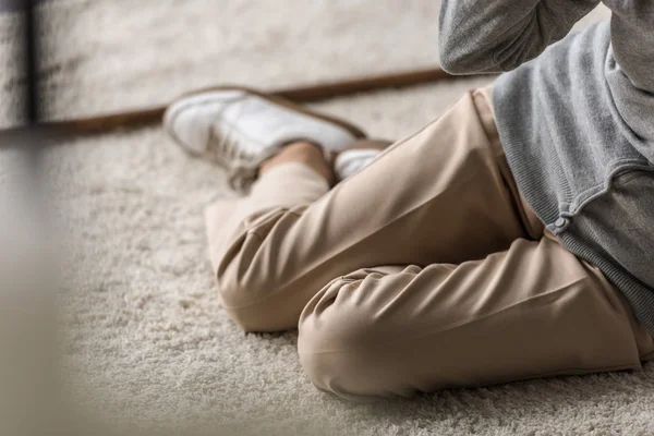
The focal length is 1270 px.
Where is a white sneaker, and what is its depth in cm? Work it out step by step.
Pixel: (249, 129)
Endpoints: (164, 124), (364, 135)
Span in pixels = sqrt((364 - 164)^2 + (135 - 124)^2) = 200 px
Real span: about 27.0 cm
Depth = focal length * real span / span in pixels = 1270 * 27.0 / 200 = 171.4 cm
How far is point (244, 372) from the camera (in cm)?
135.9
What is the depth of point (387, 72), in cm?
199.6
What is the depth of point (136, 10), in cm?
219.9
